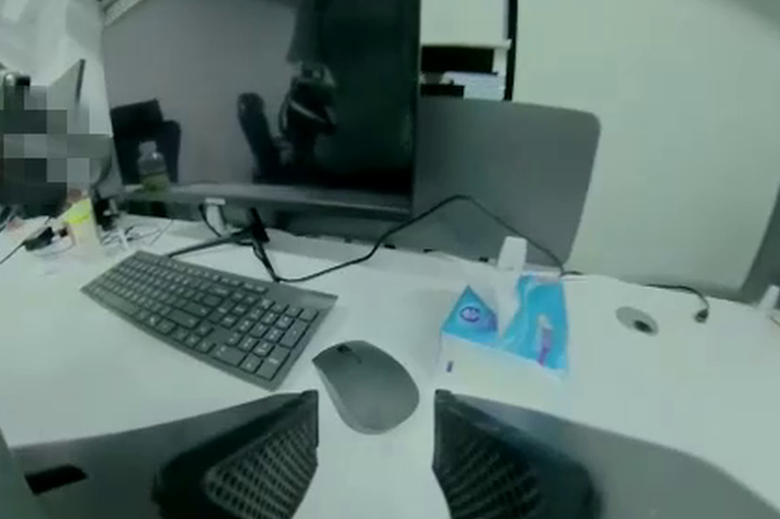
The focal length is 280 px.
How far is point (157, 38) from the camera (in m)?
0.30
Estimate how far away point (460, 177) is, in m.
0.40
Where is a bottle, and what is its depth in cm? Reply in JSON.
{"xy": [153, 177], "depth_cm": 42.9}
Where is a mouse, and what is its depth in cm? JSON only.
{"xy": [373, 393], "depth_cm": 20.3}
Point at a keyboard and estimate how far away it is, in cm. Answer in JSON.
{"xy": [244, 326], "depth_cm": 27.5}
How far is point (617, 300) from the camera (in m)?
0.35
